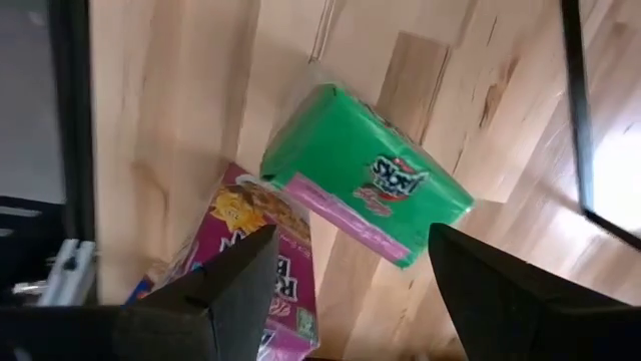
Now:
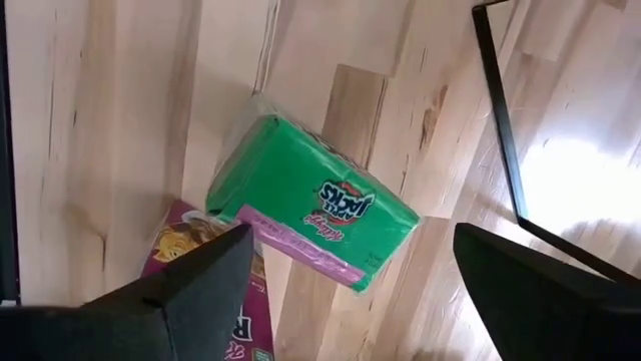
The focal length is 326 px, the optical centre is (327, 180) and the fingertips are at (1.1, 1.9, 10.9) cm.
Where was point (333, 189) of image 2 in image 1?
[385, 164]
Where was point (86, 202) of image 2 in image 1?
[152, 160]
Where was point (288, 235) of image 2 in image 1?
[337, 206]
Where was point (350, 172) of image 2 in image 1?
[404, 149]
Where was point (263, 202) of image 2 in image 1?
[315, 171]
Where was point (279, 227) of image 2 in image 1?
[329, 197]
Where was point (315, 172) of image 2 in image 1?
[369, 146]
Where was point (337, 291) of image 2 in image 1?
[379, 264]
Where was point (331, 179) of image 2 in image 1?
[384, 154]
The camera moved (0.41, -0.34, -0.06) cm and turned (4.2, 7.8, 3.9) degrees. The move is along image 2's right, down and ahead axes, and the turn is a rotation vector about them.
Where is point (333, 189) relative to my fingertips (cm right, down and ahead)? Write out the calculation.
Match in image 1: (385, 164)
Lens distortion: small
Corrected for the turn = (385, 164) rotated by (-4.2, -7.8, -3.9) degrees = (340, 186)
Disparity in x = 340 − 333 = 7 px, too small to triangulate
Depth ≈ 11.1 cm
Right of the camera = (x − centre x) × depth / focal length = (333 − 327) × 11.1 / 326 = 0.2 cm
Down from the camera = (y − centre y) × depth / focal length = (189 − 180) × 11.1 / 326 = 0.3 cm
Offset = (right, down, depth) − fingertips = (0.2, 0.3, 11.1) − (1.1, 1.9, 10.9) = (-0.9, -1.6, 0.2) cm
Between the fingers? maybe
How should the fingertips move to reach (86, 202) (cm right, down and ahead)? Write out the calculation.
Match in image 1: (152, 160)
Lens distortion: small
Corrected for the turn = (152, 160) rotated by (-4.2, -7.8, -3.9) degrees = (90, 198)
Disparity in x = 90 − 86 = 4 px, too small to triangulate
Depth ≈ 20.7 cm
Right of the camera ≈ -15.5 cm
Down from the camera ≈ 1.4 cm
Offset = (right, down, depth) − fingertips = (-15.5, 1.4, 20.7) − (1.1, 1.9, 10.9) = (-16.6, -0.5, 9.8) cm
Between the fingers? no
